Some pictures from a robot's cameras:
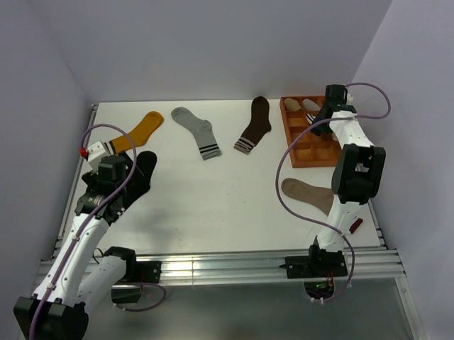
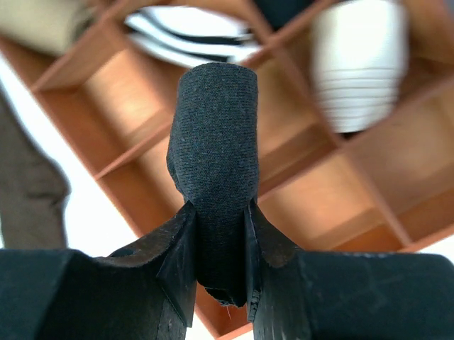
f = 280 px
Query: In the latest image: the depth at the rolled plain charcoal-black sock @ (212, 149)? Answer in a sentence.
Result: Measured from the camera, the rolled plain charcoal-black sock @ (212, 149) is 11.2 centimeters away.
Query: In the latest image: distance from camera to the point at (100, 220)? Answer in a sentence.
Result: The point at (100, 220) lies at roughly 28.2 centimeters from the camera.
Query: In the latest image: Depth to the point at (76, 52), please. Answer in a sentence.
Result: From the lens, the point at (76, 52) is about 20.2 centimeters away.
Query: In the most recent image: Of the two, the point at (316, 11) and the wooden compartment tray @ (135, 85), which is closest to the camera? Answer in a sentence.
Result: Weighing the point at (316, 11) against the wooden compartment tray @ (135, 85) for camera distance, the nearer is the point at (316, 11).
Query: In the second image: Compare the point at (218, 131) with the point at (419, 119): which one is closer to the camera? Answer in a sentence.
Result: For the point at (218, 131) versus the point at (419, 119), closer to the camera is the point at (218, 131).
